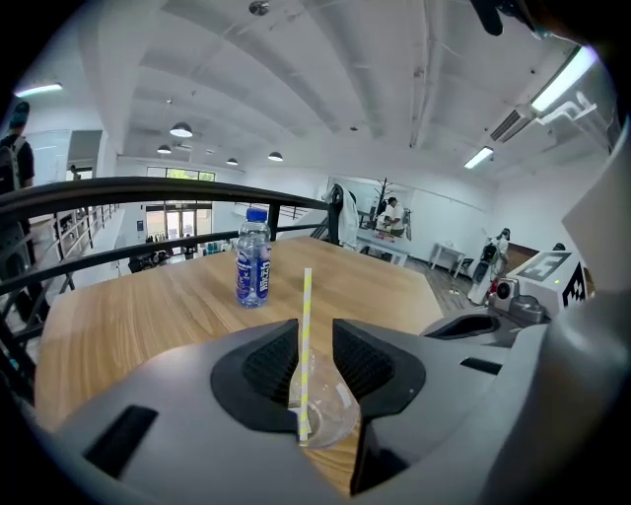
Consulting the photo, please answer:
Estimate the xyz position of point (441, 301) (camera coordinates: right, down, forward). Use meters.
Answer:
(2.217, 0.915, 2.115)

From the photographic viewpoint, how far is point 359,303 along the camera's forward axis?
407 millimetres

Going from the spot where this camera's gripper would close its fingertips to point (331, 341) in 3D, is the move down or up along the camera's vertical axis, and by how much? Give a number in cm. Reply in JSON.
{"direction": "down", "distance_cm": 12.7}

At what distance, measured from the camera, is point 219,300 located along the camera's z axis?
0.298 meters

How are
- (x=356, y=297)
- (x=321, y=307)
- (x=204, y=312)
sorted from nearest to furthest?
(x=204, y=312), (x=321, y=307), (x=356, y=297)

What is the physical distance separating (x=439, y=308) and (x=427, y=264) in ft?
15.467

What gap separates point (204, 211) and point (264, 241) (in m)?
7.449

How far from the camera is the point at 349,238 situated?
1.108 metres

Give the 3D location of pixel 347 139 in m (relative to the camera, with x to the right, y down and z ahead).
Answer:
(1.079, -3.834, 4.419)

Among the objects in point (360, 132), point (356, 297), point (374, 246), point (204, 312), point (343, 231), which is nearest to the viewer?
point (204, 312)

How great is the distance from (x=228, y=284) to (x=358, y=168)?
528.1 cm

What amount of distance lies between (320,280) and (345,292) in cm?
9.1

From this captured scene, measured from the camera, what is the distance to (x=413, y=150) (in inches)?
144.14

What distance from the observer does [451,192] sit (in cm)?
343.2

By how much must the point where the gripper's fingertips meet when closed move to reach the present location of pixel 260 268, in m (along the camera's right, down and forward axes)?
(-0.117, -0.016, 0.171)

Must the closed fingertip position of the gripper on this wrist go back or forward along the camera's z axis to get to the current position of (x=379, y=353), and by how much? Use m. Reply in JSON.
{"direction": "back", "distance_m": 0.054}

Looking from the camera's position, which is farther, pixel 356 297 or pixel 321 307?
pixel 356 297

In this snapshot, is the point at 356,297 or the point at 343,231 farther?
the point at 343,231

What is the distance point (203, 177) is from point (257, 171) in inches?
94.69

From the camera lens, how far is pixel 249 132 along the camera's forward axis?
4468mm

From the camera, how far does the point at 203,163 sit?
486.1 cm

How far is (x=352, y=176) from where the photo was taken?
15.221ft

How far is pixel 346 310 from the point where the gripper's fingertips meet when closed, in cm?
28.6

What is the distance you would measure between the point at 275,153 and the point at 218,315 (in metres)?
5.521

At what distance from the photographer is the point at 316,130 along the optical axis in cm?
442.8

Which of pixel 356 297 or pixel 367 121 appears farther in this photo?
pixel 367 121

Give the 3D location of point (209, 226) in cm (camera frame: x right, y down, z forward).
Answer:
(-490.8, -108.7, 595.4)
